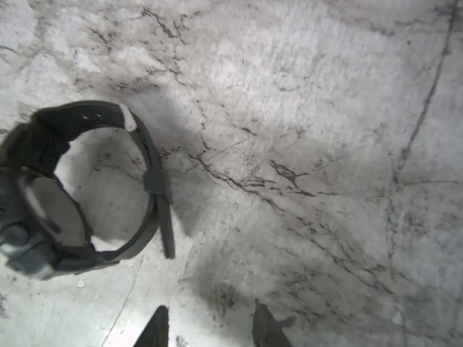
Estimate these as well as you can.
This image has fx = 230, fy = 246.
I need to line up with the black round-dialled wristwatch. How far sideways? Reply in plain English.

Centering the tool tip on the black round-dialled wristwatch calls for a sideways translation of 6.6 cm left.

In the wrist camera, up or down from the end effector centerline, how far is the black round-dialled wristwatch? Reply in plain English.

From the hand camera's perspective, the black round-dialled wristwatch is offset from the gripper centerline by 4.2 cm up.

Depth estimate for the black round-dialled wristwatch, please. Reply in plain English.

From the viewpoint of this photo, the black round-dialled wristwatch is 8.3 cm away.

